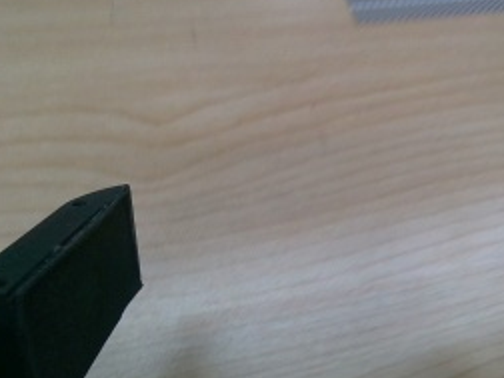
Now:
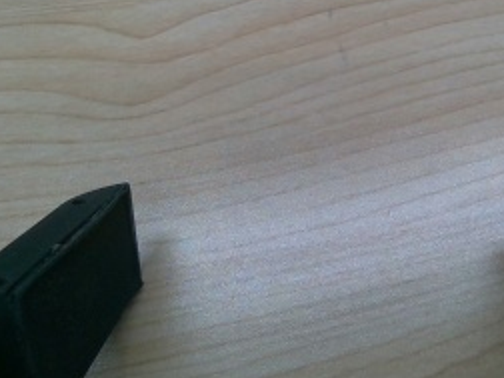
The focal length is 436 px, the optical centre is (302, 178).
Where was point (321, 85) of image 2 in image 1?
[304, 165]
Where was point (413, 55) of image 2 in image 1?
[379, 141]
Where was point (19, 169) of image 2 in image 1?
hidden
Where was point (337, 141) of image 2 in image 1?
[316, 212]
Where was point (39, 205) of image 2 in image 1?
hidden
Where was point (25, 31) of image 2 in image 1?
[61, 117]
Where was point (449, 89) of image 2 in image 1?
[408, 170]
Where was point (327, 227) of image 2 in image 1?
[307, 283]
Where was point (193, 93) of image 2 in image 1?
[199, 171]
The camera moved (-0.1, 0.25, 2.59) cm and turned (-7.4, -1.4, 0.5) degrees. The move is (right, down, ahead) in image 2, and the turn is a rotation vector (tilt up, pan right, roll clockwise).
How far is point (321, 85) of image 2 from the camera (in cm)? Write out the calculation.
Match in image 1: (304, 165)
Lens distortion: small
Corrected for the turn = (304, 165) rotated by (7.4, 1.4, -0.5) degrees = (314, 108)
Disparity in y = 108 - 85 = 23 px
Pixels from centre = 108 - 178 = -70 px
Depth = (focal length · move down - pixels from centre · move ahead) / disparity = (436 · 0.25 - (-70) · 2.59) / 23 = (109 - (-181.3)) / 23 = 290.3 / 23 = 12.6 cm
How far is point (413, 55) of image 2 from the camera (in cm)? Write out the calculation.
Match in image 1: (379, 141)
Lens distortion: small
Corrected for the turn = (379, 141) rotated by (7.4, 1.4, -0.5) degrees = (391, 82)
Disparity in y = 82 - 55 = 27 px
Pixels from centre = 82 - 178 = -96 px
Depth = (focal length · move down - pixels from centre · move ahead) / disparity = (436 · 0.25 - (-96) · 2.59) / 27 = (109 - (-248.64)) / 27 = 357.64 / 27 = 13.2 cm
